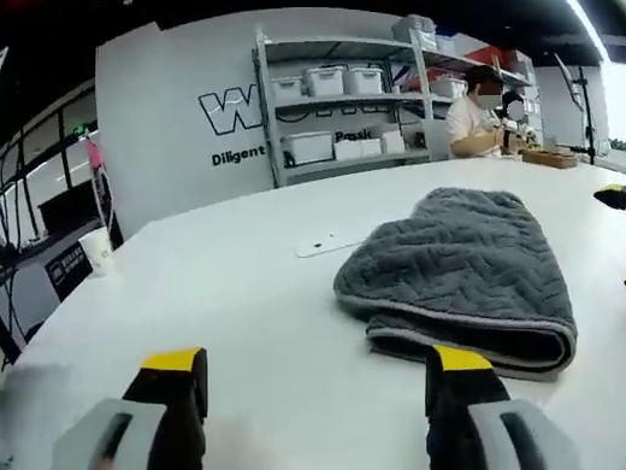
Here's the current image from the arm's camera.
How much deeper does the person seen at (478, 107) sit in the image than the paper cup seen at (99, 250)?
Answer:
77.0 centimeters
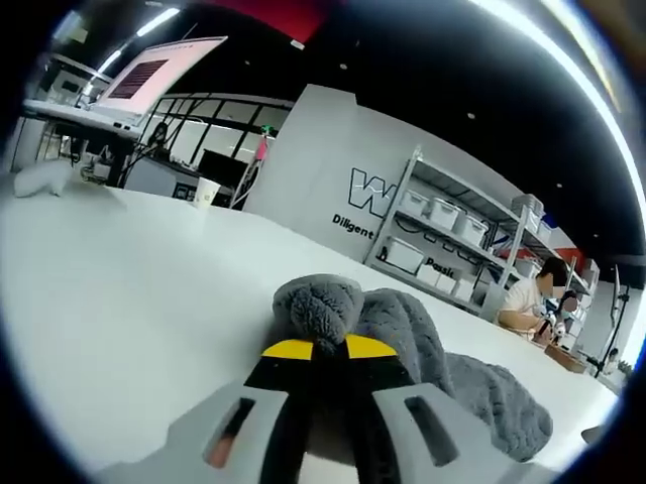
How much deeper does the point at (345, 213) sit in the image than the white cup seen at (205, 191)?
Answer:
208.6 centimeters
